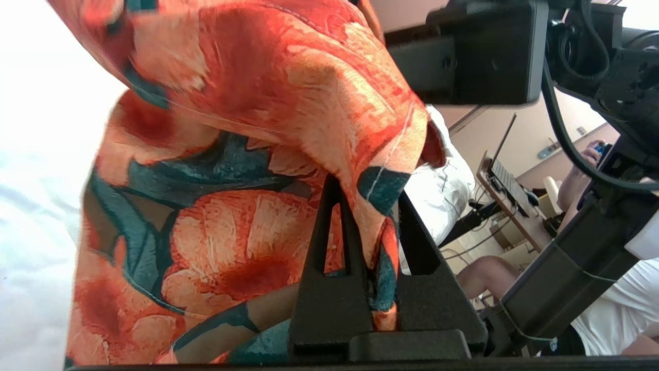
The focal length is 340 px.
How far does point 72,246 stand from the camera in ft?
1.211

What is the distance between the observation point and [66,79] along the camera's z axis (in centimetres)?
48.1

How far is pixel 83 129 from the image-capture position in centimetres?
46.0

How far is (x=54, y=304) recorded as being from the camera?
13.28 inches

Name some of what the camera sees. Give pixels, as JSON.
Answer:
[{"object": "seated person", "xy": [607, 309]}]

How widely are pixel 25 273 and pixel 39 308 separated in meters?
0.040

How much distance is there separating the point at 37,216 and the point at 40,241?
0.032 m

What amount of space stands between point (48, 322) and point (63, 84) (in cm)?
33.4

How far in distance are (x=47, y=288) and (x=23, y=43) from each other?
0.363m

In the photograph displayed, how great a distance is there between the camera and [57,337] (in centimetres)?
32.7

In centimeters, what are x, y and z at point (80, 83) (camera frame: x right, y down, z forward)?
(-37.2, -16.2, 49.1)

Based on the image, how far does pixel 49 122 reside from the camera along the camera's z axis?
1.433 ft

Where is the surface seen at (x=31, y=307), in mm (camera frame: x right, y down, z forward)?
(-294, 113, 327)

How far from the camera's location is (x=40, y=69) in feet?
1.522

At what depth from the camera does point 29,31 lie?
48.3 cm
